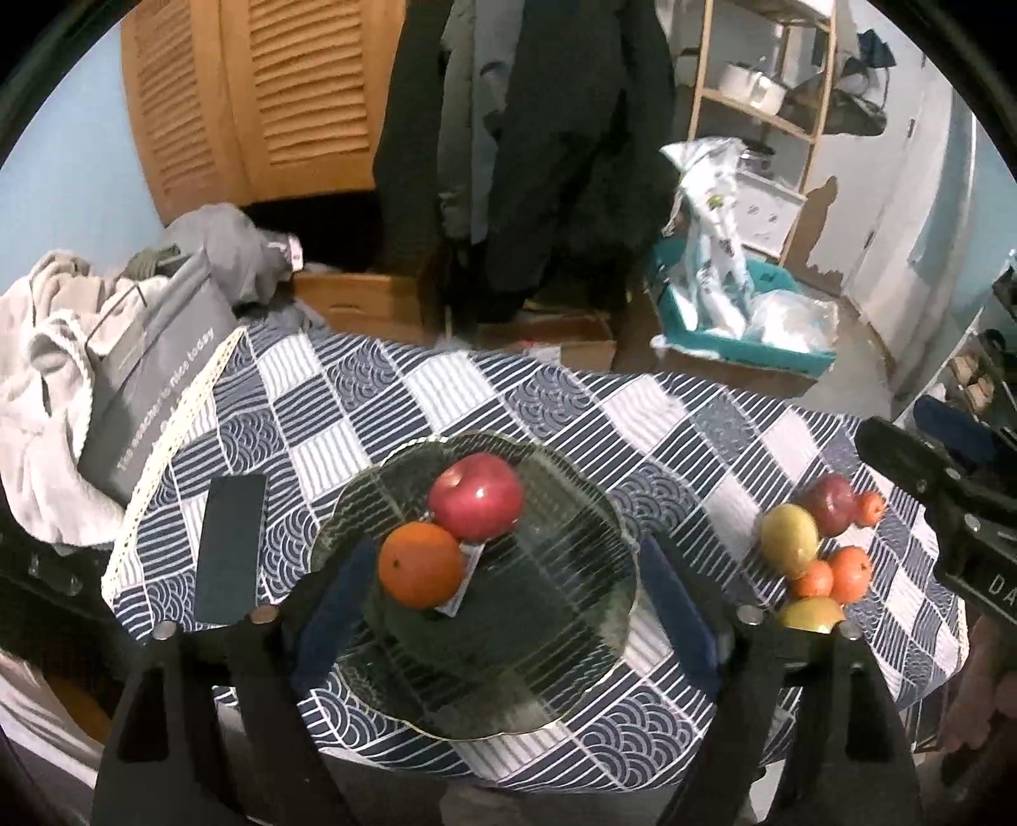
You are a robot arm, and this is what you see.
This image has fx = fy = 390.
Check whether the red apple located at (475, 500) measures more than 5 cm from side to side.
yes
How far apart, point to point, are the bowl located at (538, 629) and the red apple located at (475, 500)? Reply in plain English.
Close to 12 cm.
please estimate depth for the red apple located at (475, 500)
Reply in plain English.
Depth: 29 cm.
